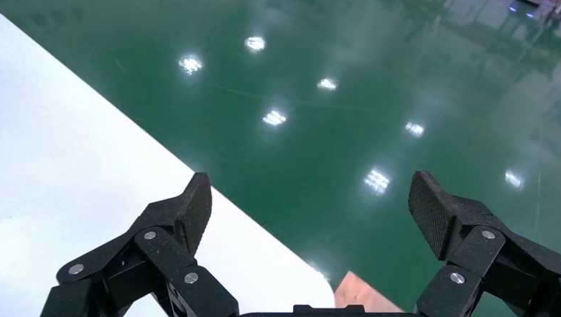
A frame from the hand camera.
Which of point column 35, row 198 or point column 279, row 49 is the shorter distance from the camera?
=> point column 35, row 198
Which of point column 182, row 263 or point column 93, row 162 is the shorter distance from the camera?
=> point column 182, row 263
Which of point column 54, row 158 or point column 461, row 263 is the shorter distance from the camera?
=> point column 461, row 263
